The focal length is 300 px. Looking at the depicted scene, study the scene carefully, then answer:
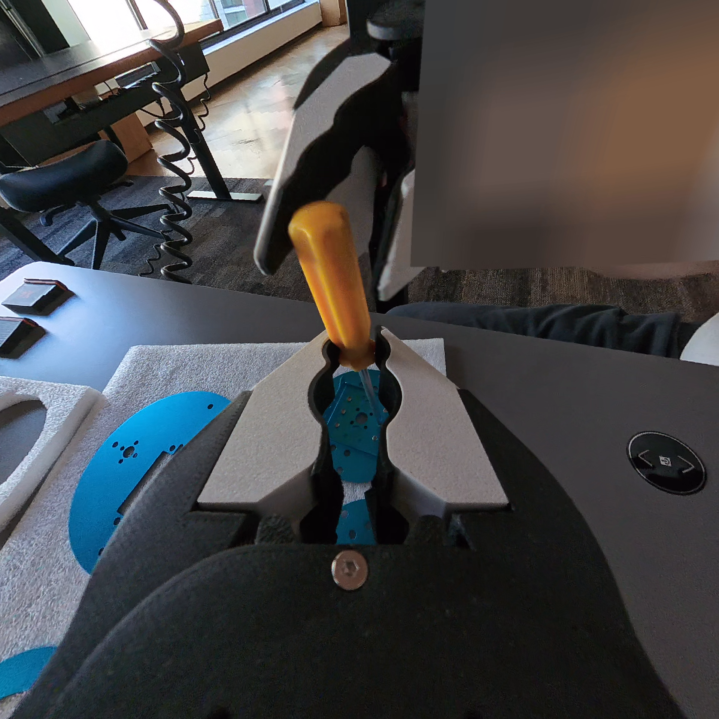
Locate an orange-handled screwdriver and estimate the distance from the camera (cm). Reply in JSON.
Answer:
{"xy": [334, 272], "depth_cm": 8.8}

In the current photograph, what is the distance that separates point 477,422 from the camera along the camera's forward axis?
3.27 inches

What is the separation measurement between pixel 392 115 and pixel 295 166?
2.15 inches

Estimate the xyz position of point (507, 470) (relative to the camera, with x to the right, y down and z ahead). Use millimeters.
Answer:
(35, 26, 70)

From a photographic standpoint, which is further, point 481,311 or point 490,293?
point 490,293

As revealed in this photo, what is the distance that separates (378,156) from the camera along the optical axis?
0.128 m

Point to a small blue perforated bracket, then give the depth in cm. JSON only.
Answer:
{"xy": [354, 424], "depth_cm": 20.0}

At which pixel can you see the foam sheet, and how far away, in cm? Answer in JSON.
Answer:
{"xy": [175, 361], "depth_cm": 25.9}

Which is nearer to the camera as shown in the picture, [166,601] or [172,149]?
[166,601]

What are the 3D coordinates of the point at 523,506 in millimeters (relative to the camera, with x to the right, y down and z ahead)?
(34, 31, 63)

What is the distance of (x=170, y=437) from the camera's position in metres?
0.214

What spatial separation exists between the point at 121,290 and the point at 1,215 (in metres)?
1.276

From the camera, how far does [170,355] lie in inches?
10.41

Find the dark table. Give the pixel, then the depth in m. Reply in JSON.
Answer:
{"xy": [545, 389], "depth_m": 0.202}

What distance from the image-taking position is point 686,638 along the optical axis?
0.421 ft

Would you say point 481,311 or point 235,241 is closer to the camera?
point 481,311

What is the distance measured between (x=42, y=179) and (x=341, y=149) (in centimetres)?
191.8

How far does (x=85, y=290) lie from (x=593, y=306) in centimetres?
62.4

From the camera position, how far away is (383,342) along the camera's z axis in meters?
0.121

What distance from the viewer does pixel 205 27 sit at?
124.3 centimetres

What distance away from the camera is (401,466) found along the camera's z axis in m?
0.072
